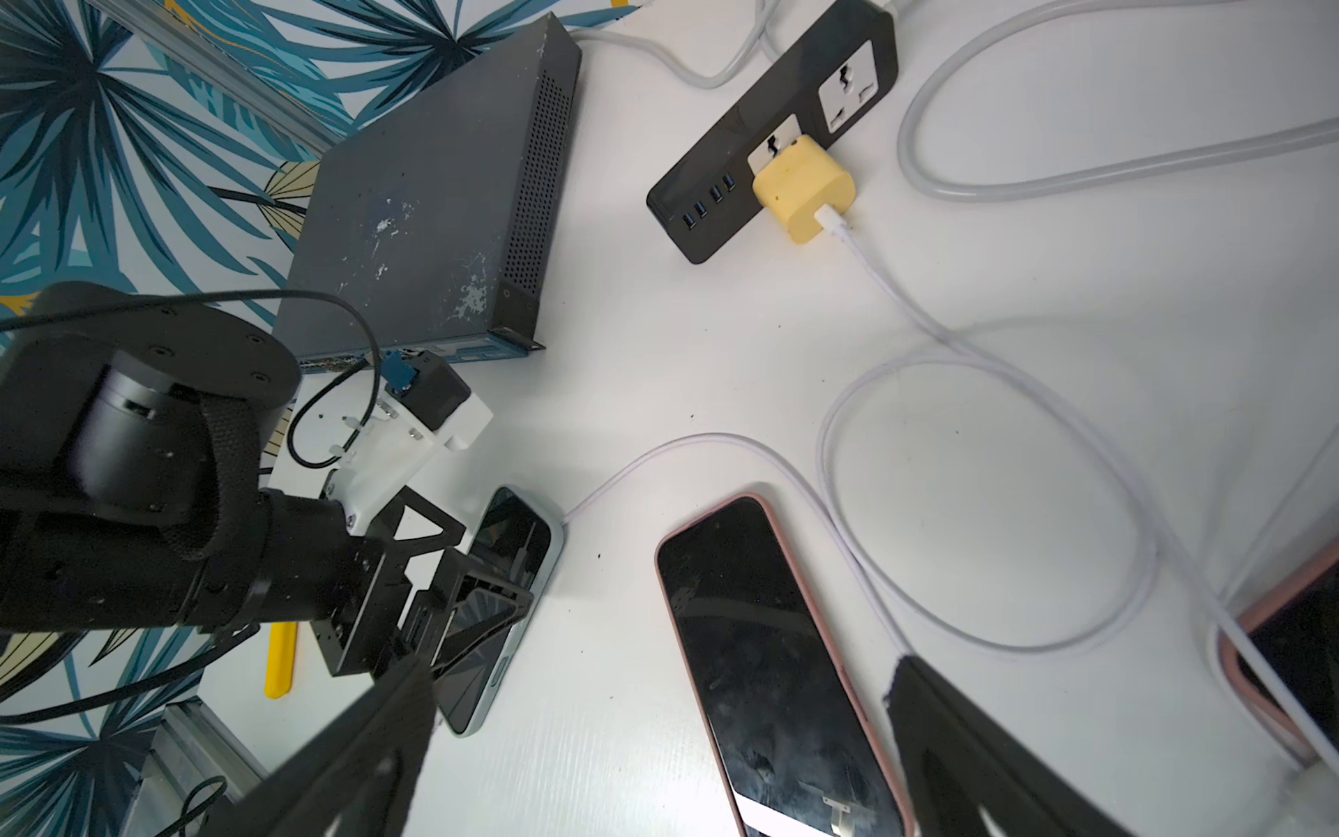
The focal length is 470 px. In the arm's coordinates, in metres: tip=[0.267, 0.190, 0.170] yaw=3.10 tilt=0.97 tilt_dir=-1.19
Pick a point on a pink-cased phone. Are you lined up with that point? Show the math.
Pink-cased phone: pixel (876, 745)
Going straight down, the gripper lands at: (829, 648)
Gap right in the picture ≈ 0.013 m
Gap up in the picture ≈ -0.034 m
Picture right, in the arm's axes = (cos(yaw), sin(yaw)) = (cos(3.10), sin(3.10)) = (-0.999, 0.042)
Picture up, in the arm's axes = (-sin(yaw), cos(yaw)) = (-0.042, -0.999)
Move = gap right × picture right + gap up × picture up = 0.013 × (-0.999, 0.042) + (-0.034) × (-0.042, -0.999) = (-0.012, 0.035) m
Goal = tip + move = (0.267, 0.190) + (-0.012, 0.035) = (0.255, 0.225) m
Length of the move = √((-0.012)² + 0.035²) = 0.037 m
Lined up (within 0.02 m)? 0.037 ≥ 0.02, so no
